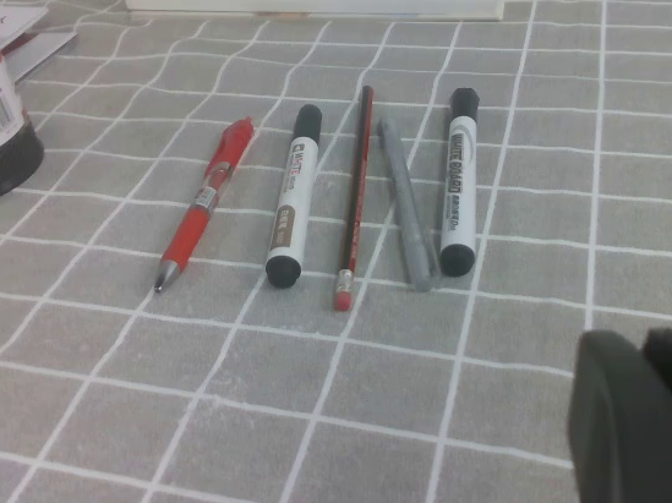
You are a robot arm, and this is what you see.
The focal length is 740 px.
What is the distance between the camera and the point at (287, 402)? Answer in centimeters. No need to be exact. 28
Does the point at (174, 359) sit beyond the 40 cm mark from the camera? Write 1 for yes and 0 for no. 0
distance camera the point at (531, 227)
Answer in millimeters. 349
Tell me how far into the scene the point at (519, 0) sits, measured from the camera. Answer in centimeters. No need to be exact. 55
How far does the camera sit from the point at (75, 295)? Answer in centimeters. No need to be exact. 34
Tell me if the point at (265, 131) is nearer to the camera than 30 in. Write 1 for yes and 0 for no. 1
